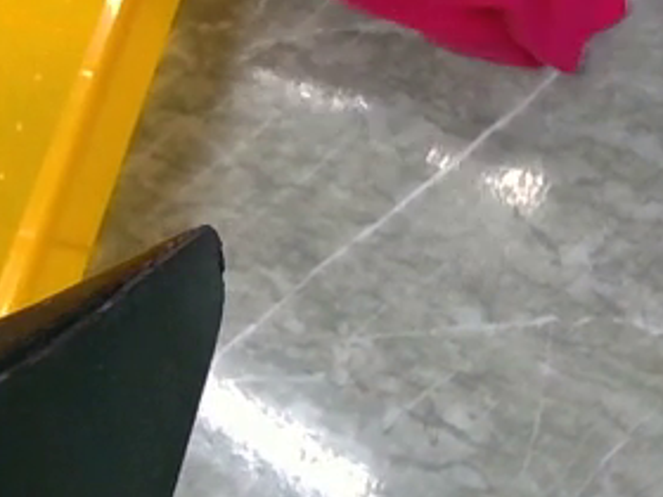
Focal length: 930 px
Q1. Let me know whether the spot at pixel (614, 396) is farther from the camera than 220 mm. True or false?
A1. True

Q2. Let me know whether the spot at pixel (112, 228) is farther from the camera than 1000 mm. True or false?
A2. False

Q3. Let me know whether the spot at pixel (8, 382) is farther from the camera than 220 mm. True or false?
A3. False

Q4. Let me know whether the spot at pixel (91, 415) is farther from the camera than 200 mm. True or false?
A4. False

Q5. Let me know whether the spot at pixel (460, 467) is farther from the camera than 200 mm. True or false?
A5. True

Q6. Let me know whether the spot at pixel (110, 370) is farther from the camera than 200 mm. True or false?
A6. False

